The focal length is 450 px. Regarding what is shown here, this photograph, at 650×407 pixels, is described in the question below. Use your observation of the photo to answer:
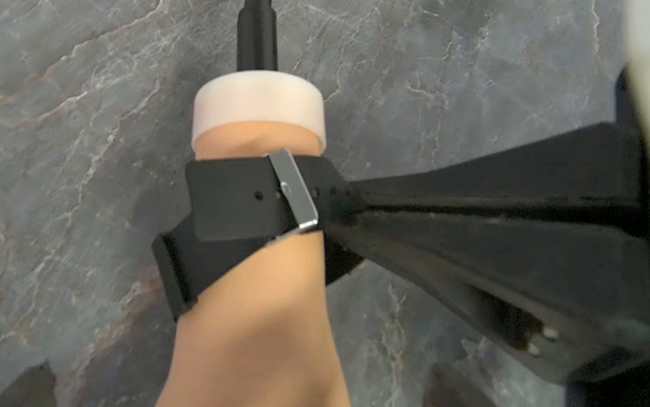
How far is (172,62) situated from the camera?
201 mm

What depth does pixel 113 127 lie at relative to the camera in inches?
7.14

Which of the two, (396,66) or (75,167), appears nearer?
(75,167)

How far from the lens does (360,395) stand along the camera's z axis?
0.584ft

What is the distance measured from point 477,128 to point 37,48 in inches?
8.48

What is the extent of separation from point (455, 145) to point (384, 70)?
48 mm

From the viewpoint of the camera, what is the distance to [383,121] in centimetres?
22.4

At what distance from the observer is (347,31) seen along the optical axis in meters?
0.238

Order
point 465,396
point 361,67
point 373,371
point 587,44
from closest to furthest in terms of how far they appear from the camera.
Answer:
1. point 465,396
2. point 373,371
3. point 361,67
4. point 587,44

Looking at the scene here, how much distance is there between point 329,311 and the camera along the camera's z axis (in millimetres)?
184

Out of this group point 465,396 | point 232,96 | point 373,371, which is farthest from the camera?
point 373,371

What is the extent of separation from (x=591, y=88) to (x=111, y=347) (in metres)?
0.266

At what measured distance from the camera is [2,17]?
18.1cm

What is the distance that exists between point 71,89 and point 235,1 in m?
0.096

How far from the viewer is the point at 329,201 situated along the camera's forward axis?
129 millimetres

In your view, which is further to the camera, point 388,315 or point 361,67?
point 361,67

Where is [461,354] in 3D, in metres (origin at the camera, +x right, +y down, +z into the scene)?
(0.048, 0.051, 0.195)

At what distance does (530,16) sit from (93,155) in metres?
0.252

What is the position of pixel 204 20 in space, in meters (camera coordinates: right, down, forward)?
(-0.061, -0.087, 0.214)

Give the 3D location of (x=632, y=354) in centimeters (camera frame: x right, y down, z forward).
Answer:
(5.4, 2.4, 10.1)

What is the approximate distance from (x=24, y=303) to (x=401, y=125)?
0.176 m

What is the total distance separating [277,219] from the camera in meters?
0.120

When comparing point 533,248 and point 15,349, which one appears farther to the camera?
point 15,349
